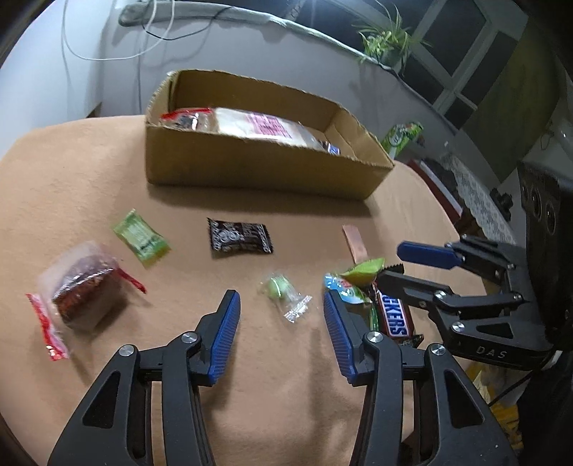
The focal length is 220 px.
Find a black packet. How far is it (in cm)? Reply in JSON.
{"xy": [240, 237], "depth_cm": 16.1}
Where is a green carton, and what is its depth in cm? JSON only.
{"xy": [401, 136], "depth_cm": 75.8}
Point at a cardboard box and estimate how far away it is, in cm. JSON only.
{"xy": [251, 169], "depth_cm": 17.6}
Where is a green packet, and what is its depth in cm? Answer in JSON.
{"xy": [141, 238], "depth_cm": 13.5}
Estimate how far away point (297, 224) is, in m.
0.20
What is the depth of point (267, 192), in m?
0.21
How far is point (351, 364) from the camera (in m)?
0.07
